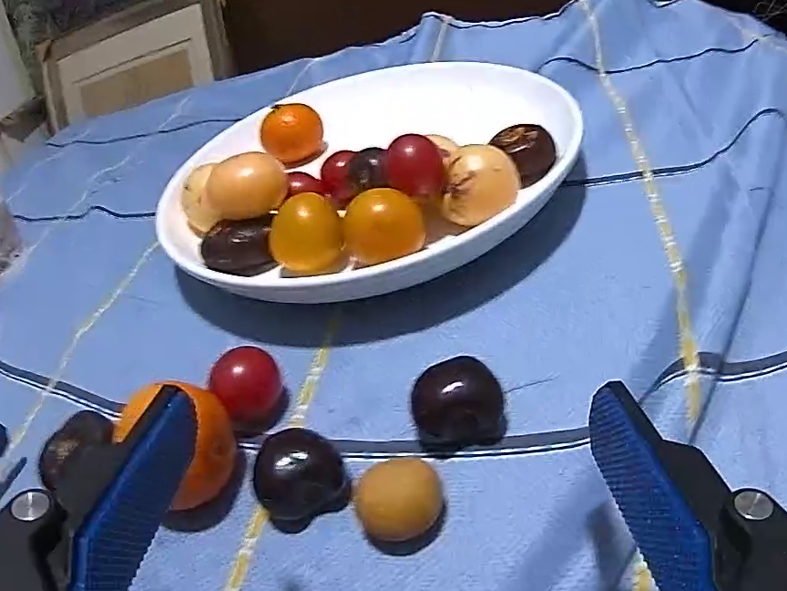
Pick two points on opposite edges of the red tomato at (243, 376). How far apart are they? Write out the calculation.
True size ≈ 2.9 cm
Opposite edges: (225, 352), (269, 412)
Apparent size = √((269 − 225)² + (412 − 352)²) = 74 px
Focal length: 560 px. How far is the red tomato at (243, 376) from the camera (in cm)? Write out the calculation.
Distance = focal length × true size ÷ apparent size = 560 × 2.9 ÷ 74 = 21.9 cm
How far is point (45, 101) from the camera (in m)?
1.454
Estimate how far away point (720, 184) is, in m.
0.253
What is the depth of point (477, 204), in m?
0.252
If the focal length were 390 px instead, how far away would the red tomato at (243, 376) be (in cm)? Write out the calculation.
Distance = focal length × true size ÷ apparent size = 390 × 2.9 ÷ 74 = 15.3 cm
